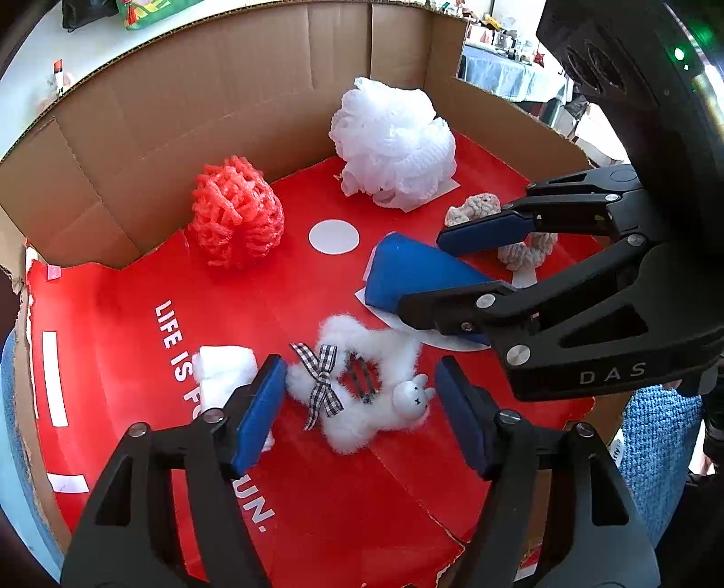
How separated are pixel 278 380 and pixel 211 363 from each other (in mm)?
30

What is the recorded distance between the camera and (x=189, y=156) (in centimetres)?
14.1

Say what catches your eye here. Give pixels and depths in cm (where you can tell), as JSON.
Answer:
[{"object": "small white wad", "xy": [221, 371], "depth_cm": 10.4}, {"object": "red foam net", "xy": [237, 212]}, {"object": "large white mesh puff", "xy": [393, 144]}]

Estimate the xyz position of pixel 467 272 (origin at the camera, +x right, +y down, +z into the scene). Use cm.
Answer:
(5.8, -0.9, 14.3)

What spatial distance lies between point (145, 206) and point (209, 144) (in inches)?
2.38

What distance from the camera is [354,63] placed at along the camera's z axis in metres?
0.158

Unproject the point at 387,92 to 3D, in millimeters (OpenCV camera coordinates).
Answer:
(17, -120, 140)

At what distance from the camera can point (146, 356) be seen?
0.407ft

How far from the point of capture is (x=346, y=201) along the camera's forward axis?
192 millimetres

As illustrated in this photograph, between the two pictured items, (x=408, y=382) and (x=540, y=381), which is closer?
(x=540, y=381)

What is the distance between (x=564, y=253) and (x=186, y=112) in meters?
0.280

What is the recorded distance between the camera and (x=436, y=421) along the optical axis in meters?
0.116

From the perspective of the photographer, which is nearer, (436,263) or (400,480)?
(400,480)

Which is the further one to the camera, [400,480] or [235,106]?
[235,106]

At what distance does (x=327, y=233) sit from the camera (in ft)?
0.574

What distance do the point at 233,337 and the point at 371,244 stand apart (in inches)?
3.87

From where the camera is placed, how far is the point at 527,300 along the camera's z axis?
7.8 centimetres

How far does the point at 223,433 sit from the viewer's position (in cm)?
6.8
